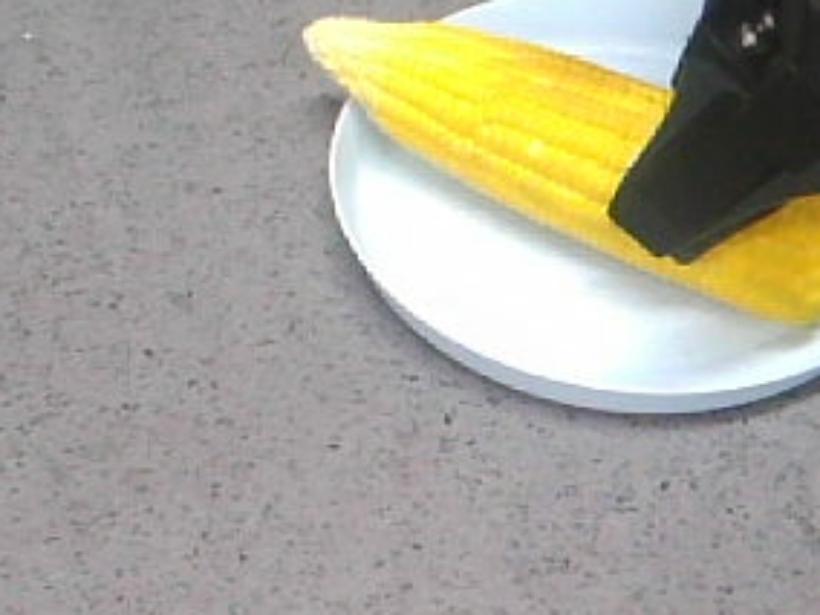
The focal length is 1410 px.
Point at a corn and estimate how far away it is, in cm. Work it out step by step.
Location: (524, 122)
Edges: (556, 228), (623, 75)
Span in the image = √((623 − 556)² + (228 − 75)²) = 167 px
Real span ≈ 4.8 cm
Depth = focal length × real span / span in the image = 1410 × 4.8 / 167 = 40.5 cm
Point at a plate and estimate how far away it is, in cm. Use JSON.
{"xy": [544, 313], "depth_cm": 41.1}
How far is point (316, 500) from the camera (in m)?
0.374
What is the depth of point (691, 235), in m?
0.372
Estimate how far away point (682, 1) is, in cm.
47.9
